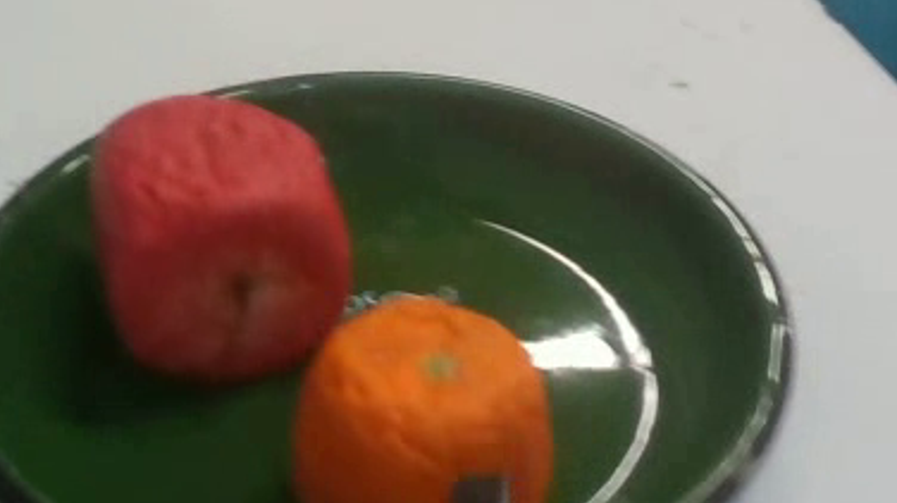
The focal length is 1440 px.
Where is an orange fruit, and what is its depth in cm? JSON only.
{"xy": [423, 396], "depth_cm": 33.9}
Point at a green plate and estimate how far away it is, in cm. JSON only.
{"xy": [497, 199], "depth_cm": 47.4}
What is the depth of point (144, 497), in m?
0.37
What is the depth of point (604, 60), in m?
0.57
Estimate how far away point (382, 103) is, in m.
0.48
